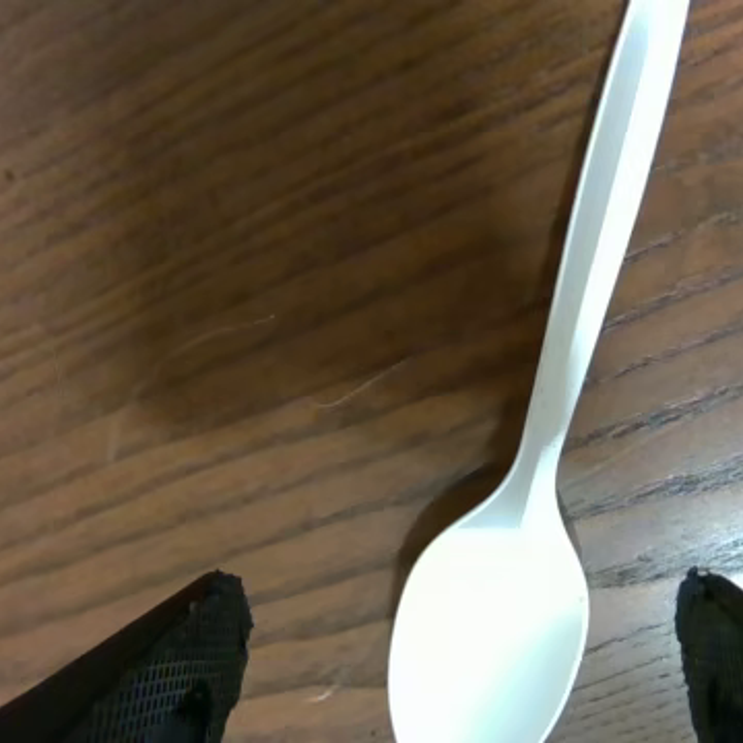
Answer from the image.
> In which horizontal direction in the image must the thin white utensil handle near (630,110) be moved to line up with the gripper?
(a) left
(b) right
a
> is the spoon near (488,638) over 2 cm off the gripper axis?
(a) No
(b) Yes
b
> In the displayed image, does the thin white utensil handle near (630,110) lie down or up relative to the spoon near (488,638)?
(a) up
(b) down
a
> Will moving the gripper forward by 2 cm overshoot the thin white utensil handle near (630,110) at the fingertips?
(a) No
(b) Yes
a
